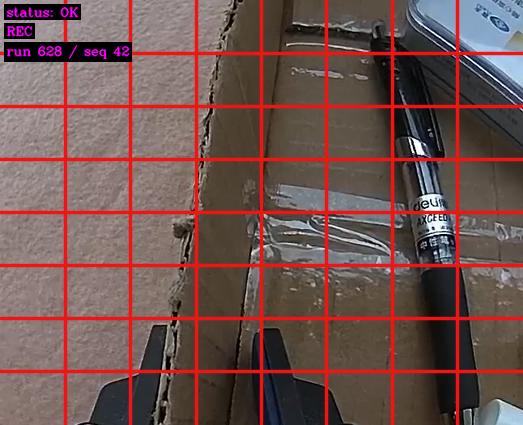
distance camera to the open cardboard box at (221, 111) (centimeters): 10.1
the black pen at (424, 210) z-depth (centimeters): 13.7
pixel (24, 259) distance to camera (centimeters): 15.1
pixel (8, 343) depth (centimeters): 13.9
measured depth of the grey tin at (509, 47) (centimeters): 14.5
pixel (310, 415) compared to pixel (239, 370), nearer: pixel (310, 415)
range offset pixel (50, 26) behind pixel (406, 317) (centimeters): 6.0
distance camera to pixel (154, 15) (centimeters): 19.4
